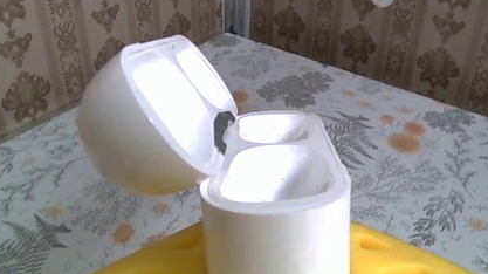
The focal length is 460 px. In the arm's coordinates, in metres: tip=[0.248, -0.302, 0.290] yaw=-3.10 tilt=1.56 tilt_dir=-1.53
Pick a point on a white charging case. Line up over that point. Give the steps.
White charging case: pixel (272, 255)
Going straight down, the gripper lands at: (278, 247)
Gap right in the image ≈ -0.002 m
Gap up in the image ≈ -0.028 m
Image right, in the arm's axes = (cos(yaw), sin(yaw)) = (cos(-3.10), sin(-3.10)) = (-0.999, -0.042)
Image up, in the arm's axes = (-sin(yaw), cos(yaw)) = (0.042, -0.999)
Move = gap right × image right + gap up × image up = -0.002 × (-0.999, -0.042) + (-0.028) × (0.042, -0.999) = (0.001, 0.028) m
Goal = tip + move = (0.248, -0.302) + (0.001, 0.028) = (0.249, -0.274) m
Length of the move = √(0.001² + 0.028²) = 0.028 m
Lined up already (within 0.02 m)? 0.028 ≥ 0.02, so no
